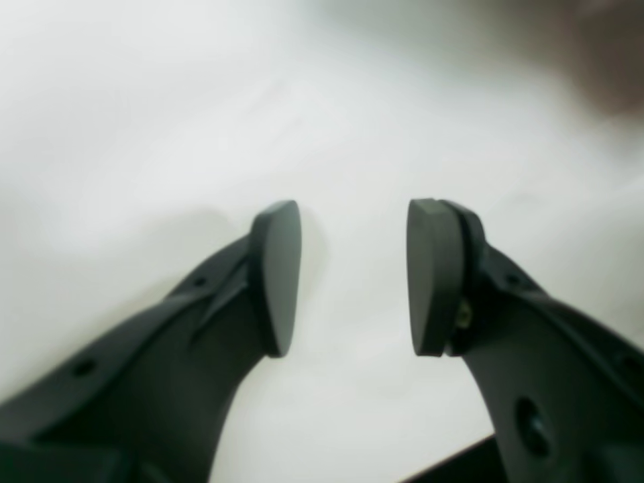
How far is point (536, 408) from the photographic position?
0.215ft

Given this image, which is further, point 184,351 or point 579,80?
point 579,80

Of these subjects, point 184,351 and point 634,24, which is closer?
point 184,351

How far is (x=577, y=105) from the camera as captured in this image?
15.6cm

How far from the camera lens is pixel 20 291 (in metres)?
0.195

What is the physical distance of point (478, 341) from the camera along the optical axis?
84mm

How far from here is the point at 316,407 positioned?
0.586 feet

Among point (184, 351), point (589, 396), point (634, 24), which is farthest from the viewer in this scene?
point (634, 24)

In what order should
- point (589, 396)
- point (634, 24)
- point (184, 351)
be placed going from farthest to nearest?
point (634, 24)
point (184, 351)
point (589, 396)

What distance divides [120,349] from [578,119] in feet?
0.634

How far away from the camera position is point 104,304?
0.190m

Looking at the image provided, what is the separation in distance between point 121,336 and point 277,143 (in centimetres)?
12.3

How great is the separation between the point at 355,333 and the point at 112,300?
0.391 feet

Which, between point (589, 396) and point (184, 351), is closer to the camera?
point (589, 396)

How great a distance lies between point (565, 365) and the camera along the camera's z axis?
0.189ft

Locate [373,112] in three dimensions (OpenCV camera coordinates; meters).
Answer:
(0.024, -0.060, 0.167)

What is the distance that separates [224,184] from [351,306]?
83 millimetres

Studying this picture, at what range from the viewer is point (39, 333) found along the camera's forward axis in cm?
19.6

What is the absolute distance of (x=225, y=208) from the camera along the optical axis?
179 mm

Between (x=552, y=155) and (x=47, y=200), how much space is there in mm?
241

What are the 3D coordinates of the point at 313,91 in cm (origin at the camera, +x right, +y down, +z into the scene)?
(-0.3, -6.9, 17.0)

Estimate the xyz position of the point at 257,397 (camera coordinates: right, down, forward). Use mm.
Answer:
(-31, 77, 183)

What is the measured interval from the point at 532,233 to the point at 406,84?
0.091 meters
